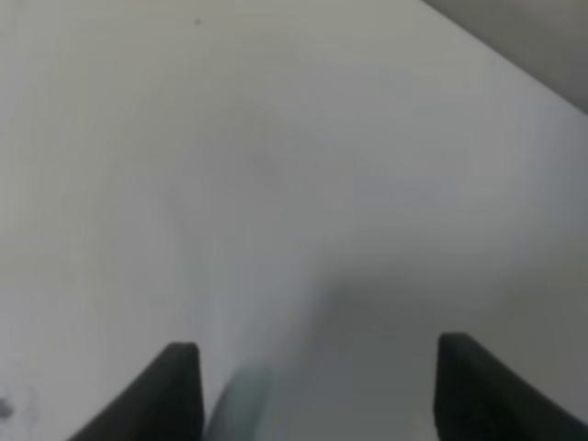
The distance from the camera to the surface at [575, 157] is 7.4 in.
The estimated depth of the surface at [328, 257] from the camera is 7.2 in.
The estimated depth of the surface at [537, 209] from the camera is 7.3 in.
The distance from the camera to the surface at [94, 132] is 7.6 in.
The camera sees the surface at [227, 53] at a depth of 7.9 in.
